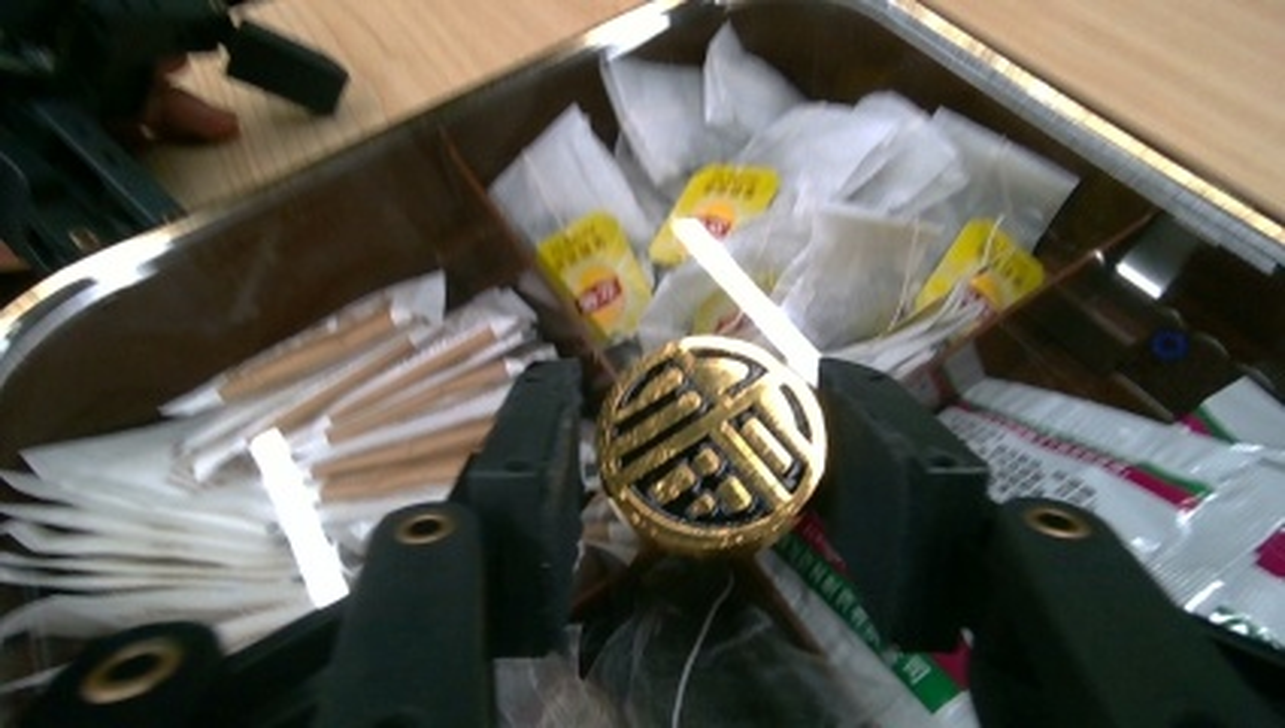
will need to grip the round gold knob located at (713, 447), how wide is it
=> 3.0 centimetres.
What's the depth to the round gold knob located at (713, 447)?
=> 8.8 centimetres.
